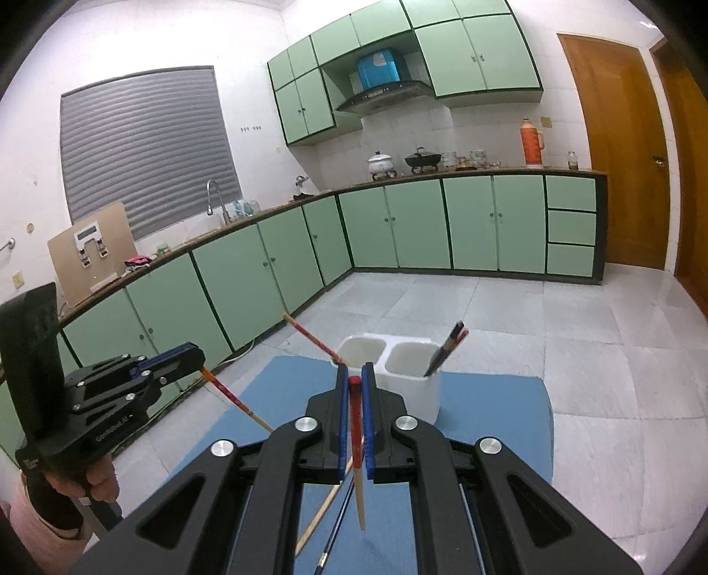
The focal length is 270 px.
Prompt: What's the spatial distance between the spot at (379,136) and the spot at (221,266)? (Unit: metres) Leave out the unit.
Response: 1.94

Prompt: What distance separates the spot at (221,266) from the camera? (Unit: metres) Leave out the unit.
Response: 1.48

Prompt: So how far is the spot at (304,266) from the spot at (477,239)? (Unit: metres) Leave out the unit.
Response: 1.31

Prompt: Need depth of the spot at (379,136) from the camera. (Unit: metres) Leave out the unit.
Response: 2.31

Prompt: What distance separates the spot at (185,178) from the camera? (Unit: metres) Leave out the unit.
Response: 1.65

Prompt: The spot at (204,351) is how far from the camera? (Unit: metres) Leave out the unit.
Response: 1.43

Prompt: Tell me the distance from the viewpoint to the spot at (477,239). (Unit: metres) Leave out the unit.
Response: 1.80

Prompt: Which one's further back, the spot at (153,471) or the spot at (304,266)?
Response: spot at (304,266)

